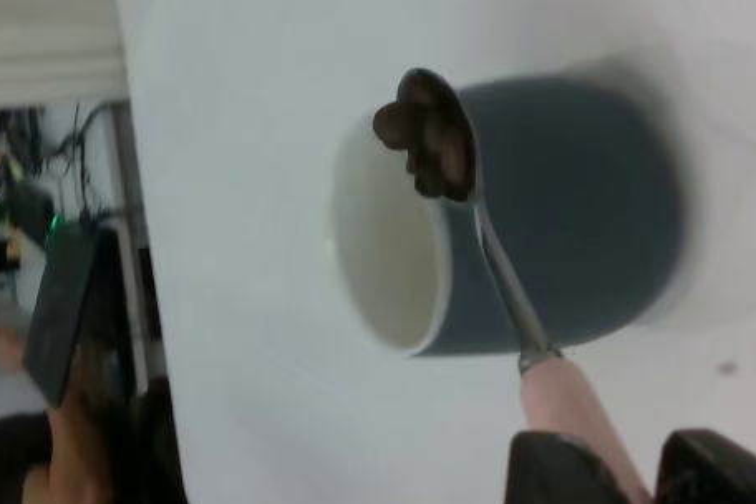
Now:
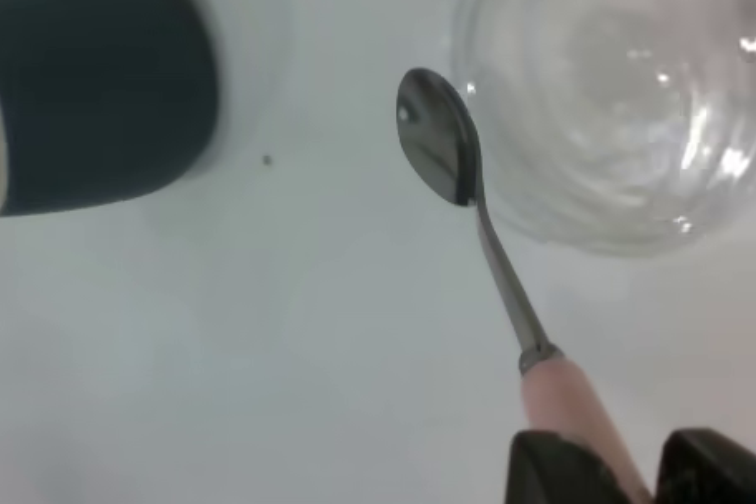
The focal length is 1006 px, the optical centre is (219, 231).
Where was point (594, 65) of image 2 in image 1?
out of view
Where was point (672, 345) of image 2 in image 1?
out of view
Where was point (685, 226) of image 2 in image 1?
out of view
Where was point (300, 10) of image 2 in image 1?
out of view
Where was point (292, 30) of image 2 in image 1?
out of view
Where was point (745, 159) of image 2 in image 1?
out of view
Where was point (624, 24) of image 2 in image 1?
out of view
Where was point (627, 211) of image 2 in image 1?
out of view
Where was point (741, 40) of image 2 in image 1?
out of view
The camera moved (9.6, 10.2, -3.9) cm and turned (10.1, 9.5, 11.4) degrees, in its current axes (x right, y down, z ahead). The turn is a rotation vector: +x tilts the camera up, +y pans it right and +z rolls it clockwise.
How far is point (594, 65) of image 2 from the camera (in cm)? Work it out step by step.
Same point in image 1: out of view, so can't triangulate
Depth by eye ~ 24.7 cm
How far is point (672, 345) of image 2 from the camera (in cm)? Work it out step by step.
Same point in image 1: out of view, so can't triangulate
Depth by eye ~ 24.9 cm
